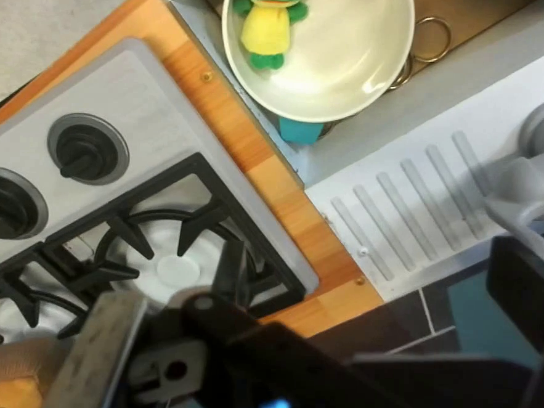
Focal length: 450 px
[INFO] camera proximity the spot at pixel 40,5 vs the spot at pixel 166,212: spot at pixel 166,212
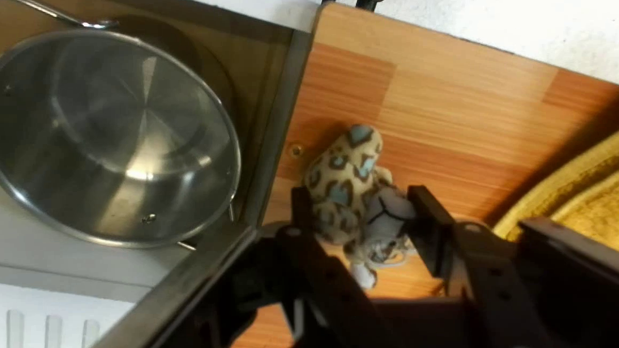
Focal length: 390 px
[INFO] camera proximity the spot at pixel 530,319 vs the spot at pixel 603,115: spot at pixel 530,319
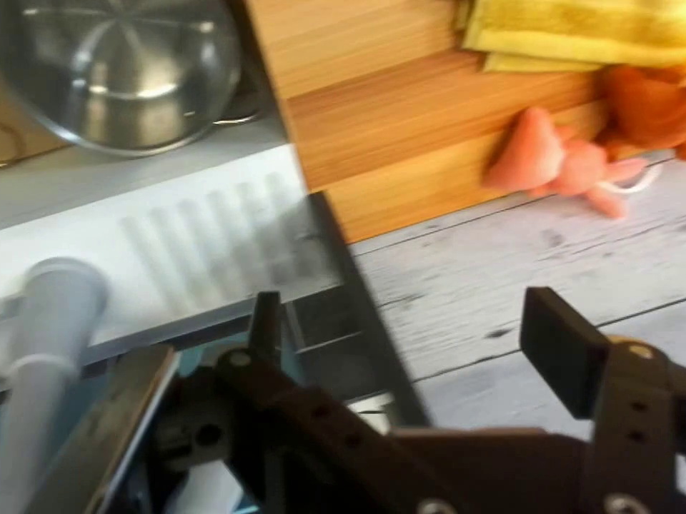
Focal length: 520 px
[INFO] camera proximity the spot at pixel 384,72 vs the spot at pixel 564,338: spot at pixel 564,338
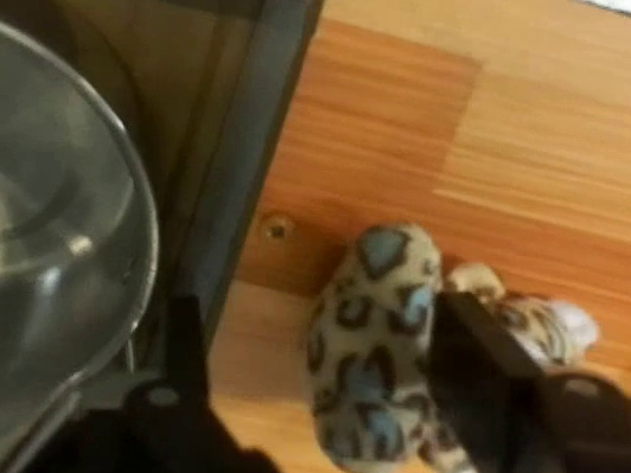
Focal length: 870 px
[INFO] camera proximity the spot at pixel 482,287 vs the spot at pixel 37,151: spot at pixel 482,287
